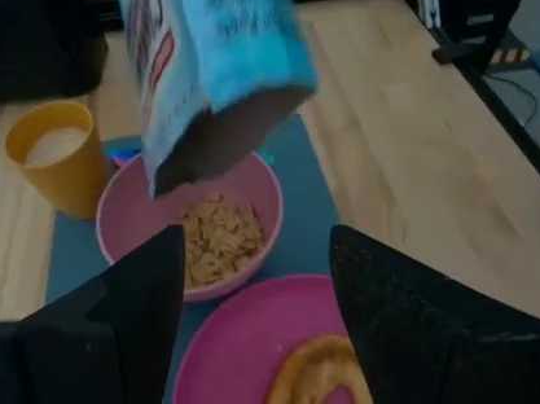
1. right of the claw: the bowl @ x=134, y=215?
no
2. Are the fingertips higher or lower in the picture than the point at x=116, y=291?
higher
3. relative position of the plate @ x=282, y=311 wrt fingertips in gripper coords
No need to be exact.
right by 1 inch, down by 7 inches and forward by 7 inches
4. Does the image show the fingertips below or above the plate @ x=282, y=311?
above
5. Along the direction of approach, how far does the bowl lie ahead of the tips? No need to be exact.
10 inches
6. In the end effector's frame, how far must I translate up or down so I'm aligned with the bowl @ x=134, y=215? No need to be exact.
down by 4 inches
